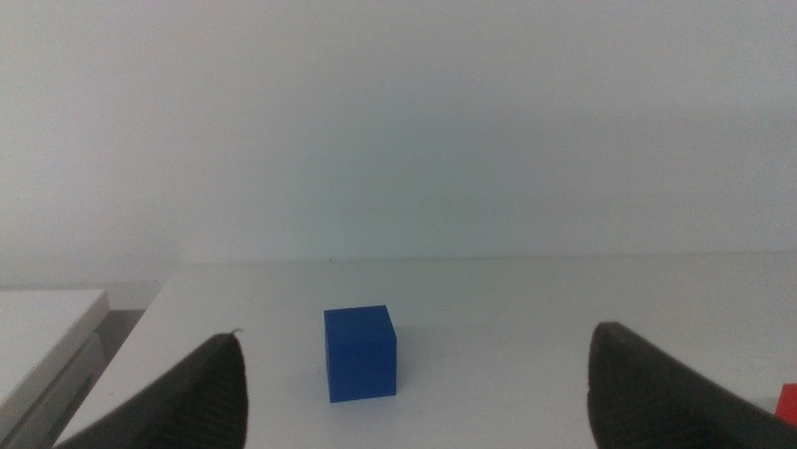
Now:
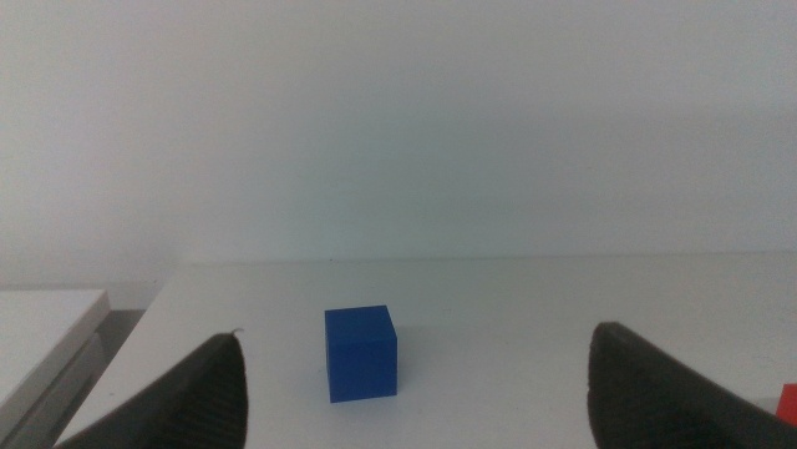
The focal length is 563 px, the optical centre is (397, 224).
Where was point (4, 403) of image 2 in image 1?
[3, 403]
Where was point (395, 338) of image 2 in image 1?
[394, 338]
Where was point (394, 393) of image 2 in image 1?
[393, 393]
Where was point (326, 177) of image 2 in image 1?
[326, 177]
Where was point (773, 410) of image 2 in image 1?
[773, 410]
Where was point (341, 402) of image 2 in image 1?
[341, 402]
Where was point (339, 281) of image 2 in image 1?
[339, 281]
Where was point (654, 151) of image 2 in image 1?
[654, 151]
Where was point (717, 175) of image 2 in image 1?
[718, 174]
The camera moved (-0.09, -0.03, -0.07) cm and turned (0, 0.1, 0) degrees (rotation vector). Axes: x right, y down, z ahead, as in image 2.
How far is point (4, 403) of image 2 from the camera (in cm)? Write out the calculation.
Same point in image 1: (3, 403)
Lens distortion: small
With the camera's turn undone = (3, 403) rotated by (0, -0.1, 0) degrees = (2, 403)
Shift in x = 2 − 4 = -2 px, too small to triangulate
Depth ≈ 41.6 cm
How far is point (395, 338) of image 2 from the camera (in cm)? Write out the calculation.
Same point in image 1: (394, 338)
Lens distortion: small
With the camera's turn undone = (394, 338) rotated by (0, -0.1, 0) degrees = (393, 338)
Shift in x = 393 − 395 = -2 px, too small to triangulate
Depth ≈ 40.8 cm
